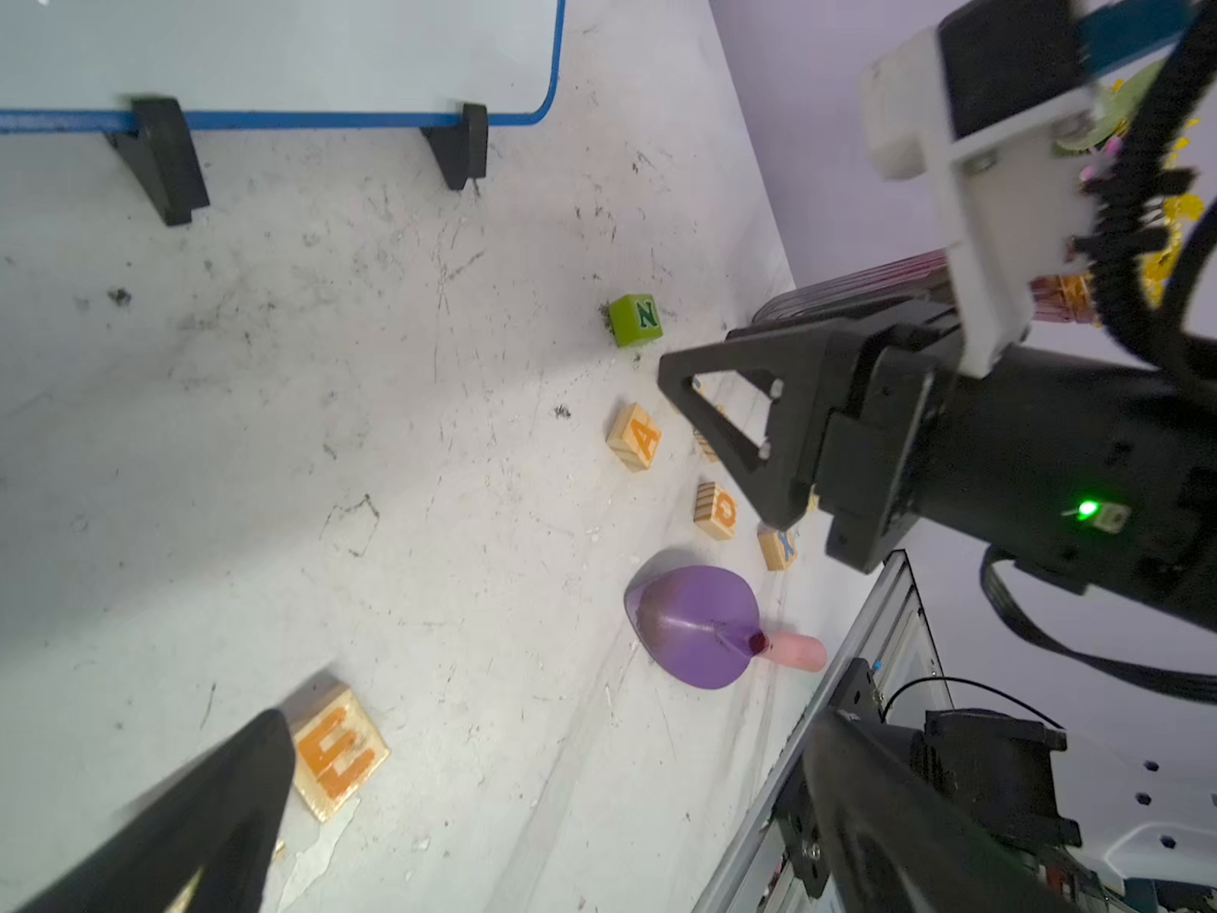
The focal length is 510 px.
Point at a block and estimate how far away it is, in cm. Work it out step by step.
Location: (342, 749)
Edge pixels: (305, 723), (363, 784)
Span in the image = sqrt((363 - 305)^2 + (784 - 723)^2) = 84 px
Physical span: about 3.0 cm
Distance = focal length * physical span / span in the image = 510 * 3.0 / 84 = 18.2 cm
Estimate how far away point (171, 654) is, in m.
0.167
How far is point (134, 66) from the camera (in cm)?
16.4
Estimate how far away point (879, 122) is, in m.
0.151
